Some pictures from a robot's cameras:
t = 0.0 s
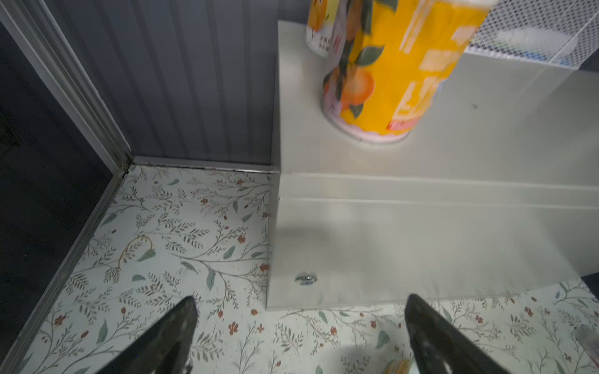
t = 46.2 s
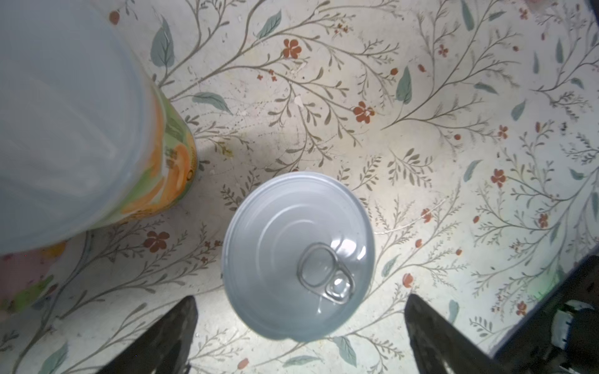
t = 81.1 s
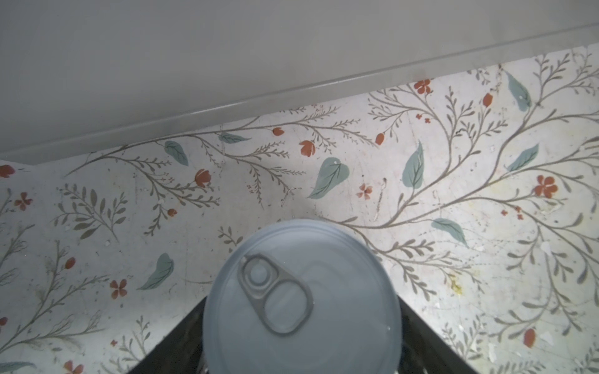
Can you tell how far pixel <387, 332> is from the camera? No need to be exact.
7cm.
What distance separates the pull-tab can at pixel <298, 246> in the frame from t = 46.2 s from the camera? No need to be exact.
10cm.
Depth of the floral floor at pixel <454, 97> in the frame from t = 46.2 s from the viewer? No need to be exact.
21cm.
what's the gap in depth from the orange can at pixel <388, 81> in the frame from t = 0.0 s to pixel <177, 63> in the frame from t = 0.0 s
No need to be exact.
29cm.
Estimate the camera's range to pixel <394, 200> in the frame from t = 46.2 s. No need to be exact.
18cm.
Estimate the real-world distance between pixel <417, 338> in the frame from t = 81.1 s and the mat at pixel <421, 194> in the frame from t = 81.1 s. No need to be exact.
10cm.
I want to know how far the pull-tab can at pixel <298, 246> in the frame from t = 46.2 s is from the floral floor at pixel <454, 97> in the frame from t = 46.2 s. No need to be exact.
21cm.
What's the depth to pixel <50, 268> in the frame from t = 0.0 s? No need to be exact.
37cm.
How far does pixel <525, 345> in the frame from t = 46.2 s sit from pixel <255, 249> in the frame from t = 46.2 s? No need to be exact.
30cm.
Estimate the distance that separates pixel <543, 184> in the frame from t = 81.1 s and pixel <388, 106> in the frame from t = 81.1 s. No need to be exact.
12cm.
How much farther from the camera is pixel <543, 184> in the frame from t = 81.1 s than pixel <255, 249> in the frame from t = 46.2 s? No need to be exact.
5cm.
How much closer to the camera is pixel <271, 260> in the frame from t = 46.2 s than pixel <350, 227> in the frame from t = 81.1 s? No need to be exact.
5cm.
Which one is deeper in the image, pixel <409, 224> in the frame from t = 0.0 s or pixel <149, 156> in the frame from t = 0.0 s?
Pixel <149, 156> in the frame from t = 0.0 s.
